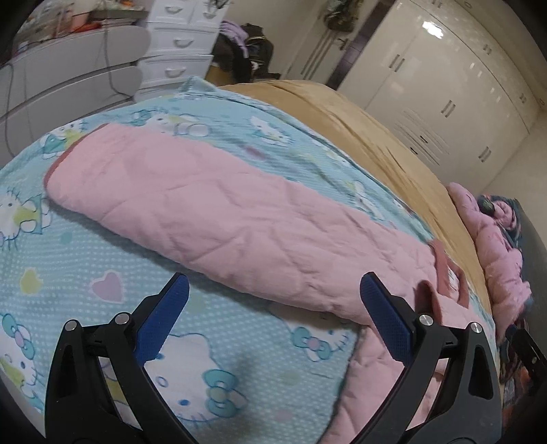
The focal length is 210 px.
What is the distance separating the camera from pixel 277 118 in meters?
0.467

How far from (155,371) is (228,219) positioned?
0.150 meters

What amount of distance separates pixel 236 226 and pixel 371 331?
0.202 metres

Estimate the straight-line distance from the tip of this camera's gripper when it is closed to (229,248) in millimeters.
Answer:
58

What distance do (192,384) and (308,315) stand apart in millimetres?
138

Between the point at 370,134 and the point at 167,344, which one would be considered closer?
the point at 167,344

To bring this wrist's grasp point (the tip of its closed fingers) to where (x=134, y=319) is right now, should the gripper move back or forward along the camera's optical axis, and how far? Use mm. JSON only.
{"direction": "back", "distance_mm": 69}

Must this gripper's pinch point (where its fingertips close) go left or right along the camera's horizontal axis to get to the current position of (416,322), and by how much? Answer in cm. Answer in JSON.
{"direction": "right", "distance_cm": 5.7}

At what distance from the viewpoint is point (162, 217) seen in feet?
0.526

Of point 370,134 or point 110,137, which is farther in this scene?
point 370,134

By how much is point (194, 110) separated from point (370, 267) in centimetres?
39.6

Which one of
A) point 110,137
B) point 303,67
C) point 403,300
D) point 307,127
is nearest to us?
point 403,300

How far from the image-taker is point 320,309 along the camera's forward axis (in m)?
0.188

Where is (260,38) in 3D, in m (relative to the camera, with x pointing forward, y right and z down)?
(1.400, -0.119, -1.631)

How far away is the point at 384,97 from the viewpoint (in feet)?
6.233

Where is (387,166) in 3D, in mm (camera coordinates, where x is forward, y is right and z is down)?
(653, 403, -181)

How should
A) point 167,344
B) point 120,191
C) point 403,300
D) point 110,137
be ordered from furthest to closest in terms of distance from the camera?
point 110,137
point 120,191
point 167,344
point 403,300

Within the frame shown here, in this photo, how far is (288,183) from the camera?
28.6 cm

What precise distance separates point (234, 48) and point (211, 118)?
1210mm

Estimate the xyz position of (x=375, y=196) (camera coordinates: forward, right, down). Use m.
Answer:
(0.451, 0.239, -0.049)

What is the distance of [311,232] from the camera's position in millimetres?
233

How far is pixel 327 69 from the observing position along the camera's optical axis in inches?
85.57

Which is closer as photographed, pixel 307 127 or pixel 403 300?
pixel 403 300

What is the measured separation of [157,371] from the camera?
0.112m

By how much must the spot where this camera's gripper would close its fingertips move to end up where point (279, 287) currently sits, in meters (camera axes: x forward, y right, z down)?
(0.048, 0.005, 0.027)

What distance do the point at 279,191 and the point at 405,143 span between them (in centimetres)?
258.5

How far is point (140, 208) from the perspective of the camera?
155 mm
